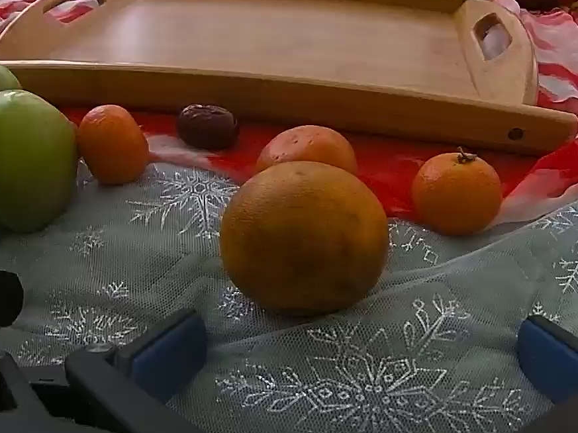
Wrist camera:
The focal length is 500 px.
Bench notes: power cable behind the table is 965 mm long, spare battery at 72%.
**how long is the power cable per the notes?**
965 mm

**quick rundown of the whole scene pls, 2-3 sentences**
Several fruits sit on a grey sheer cloth with silvery snowflakes, over red and white fabric. There are orange fruits of different sizes, green fruit at the left edge and a small dark oval item, with a wooden tray behind them. Dark gripper parts with blue pads show at the bottom.

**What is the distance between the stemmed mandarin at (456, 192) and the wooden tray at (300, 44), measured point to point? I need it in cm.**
Roughly 19.3 cm.

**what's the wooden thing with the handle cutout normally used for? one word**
Serving

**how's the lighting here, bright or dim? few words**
Fairly dim, soft indoor light

